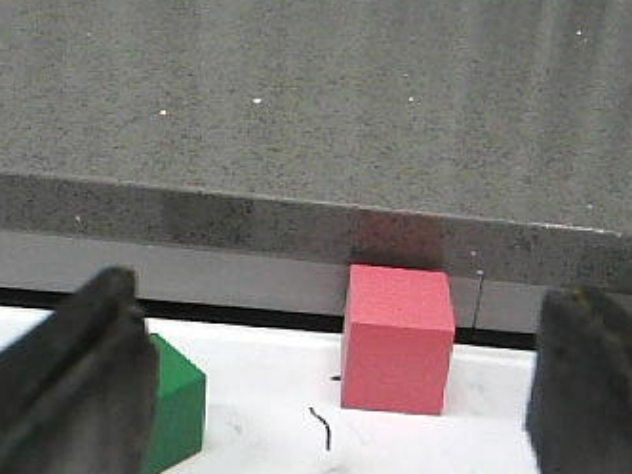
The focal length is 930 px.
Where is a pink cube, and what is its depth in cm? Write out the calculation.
Position in the image: (398, 339)
Edges: (391, 412), (404, 268)
Size in pixels = √((404 - 391)² + (412 - 268)²) = 145 px
True size ≈ 8.4 cm
Distance = focal length × true size / size in pixels = 930 × 8.4 / 145 = 53.9 cm
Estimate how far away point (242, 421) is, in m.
0.523
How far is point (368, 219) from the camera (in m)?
0.575
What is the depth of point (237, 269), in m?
0.595
